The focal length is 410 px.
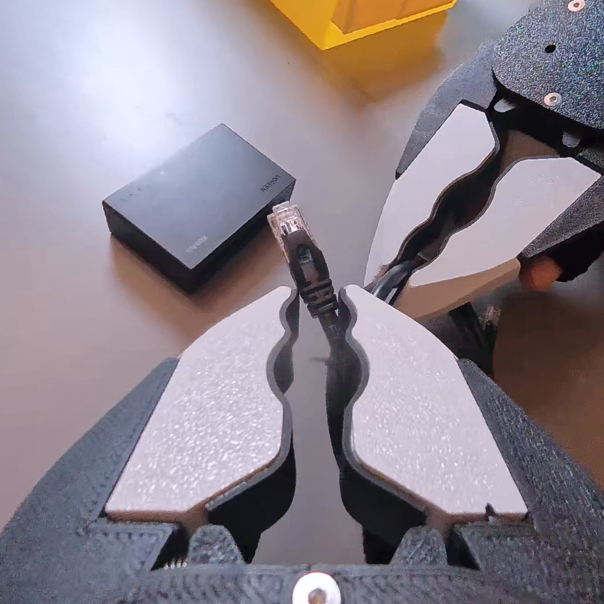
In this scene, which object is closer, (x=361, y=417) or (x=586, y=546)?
(x=586, y=546)

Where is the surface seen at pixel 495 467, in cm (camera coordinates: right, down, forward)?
(3.4, 2.9, 6.8)

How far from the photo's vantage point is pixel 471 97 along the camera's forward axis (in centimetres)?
17.3

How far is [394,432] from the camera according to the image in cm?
7.5

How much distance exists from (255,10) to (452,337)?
28.9 cm

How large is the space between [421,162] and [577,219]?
64 millimetres

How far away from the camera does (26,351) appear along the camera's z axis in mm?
178

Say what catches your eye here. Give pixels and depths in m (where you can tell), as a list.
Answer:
- black switch (201, 202): 0.205 m
- black ethernet cord (312, 275)

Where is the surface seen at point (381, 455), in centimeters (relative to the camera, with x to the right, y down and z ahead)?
(1.4, 2.7, 7.1)

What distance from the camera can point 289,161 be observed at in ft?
0.871

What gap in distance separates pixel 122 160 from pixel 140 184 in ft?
0.150

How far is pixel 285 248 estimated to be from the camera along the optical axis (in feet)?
0.444

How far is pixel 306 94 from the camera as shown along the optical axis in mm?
299

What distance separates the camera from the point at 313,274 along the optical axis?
13.4 centimetres

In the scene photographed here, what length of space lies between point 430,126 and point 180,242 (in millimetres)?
122

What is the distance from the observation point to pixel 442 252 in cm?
15.9
